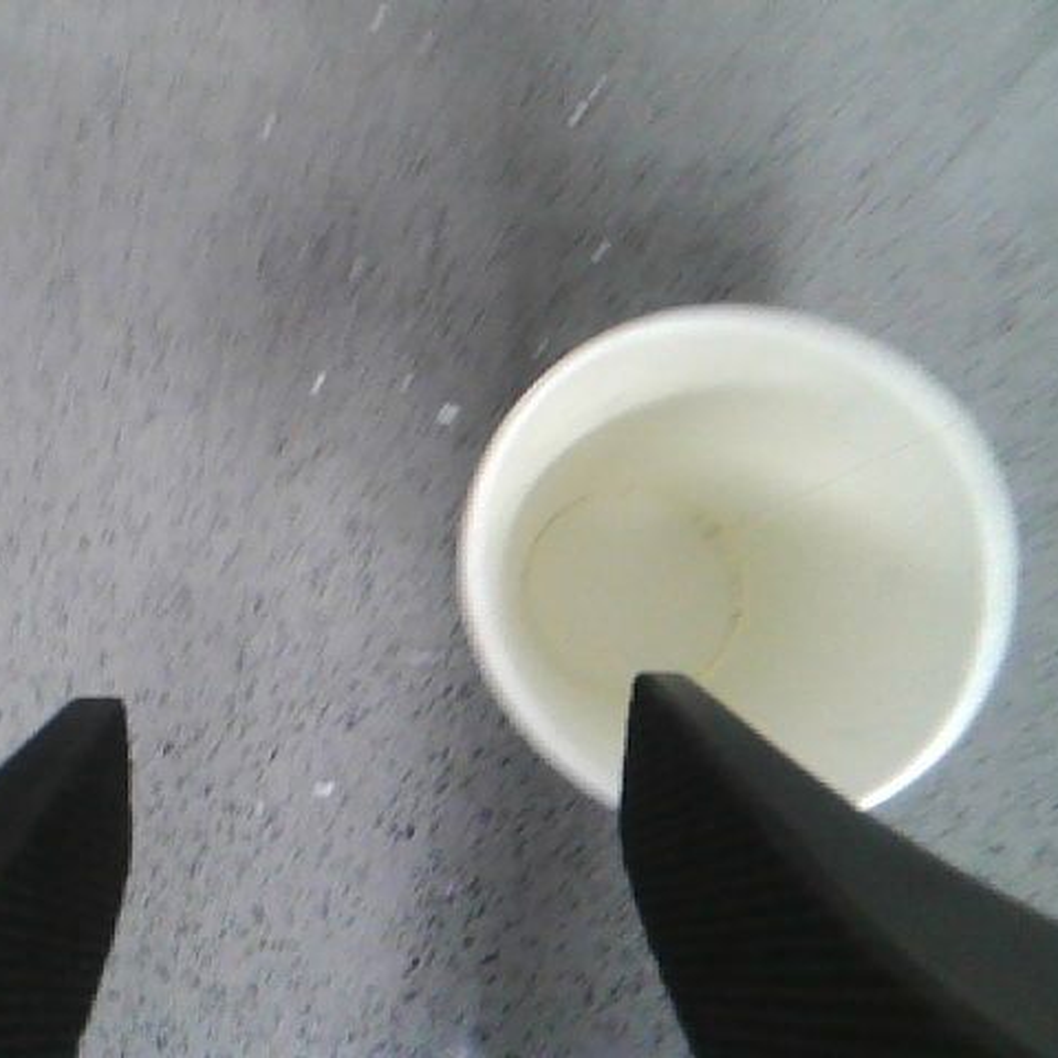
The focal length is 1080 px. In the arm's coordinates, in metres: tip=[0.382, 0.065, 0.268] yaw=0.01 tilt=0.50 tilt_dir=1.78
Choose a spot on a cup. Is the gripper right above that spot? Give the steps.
Cup: at (737, 497)
Spot straight below the gripper: (432, 656)
Offset right in the picture ~ 0.077 m
Offset up in the picture ~ 0.042 m
Picture right, in the arm's axes = (cos(yaw), sin(yaw)) = (cos(0.01), sin(0.01)) = (1.000, 0.010)
Picture up, in the arm's axes = (-sin(yaw), cos(yaw)) = (-0.010, 1.000)
Move = offset right * picture right + offset up * picture up = 0.077 * (1.000, 0.010) + 0.042 * (-0.010, 1.000) = (0.077, 0.043) m
Target = tip + move = (0.382, 0.065) + (0.077, 0.043) = (0.459, 0.108) m
Length of the move = sqrt(0.077**2 + 0.043**2) = 0.088 m
Lined up (within 0.02 m)? 0.088 >= 0.02, so no
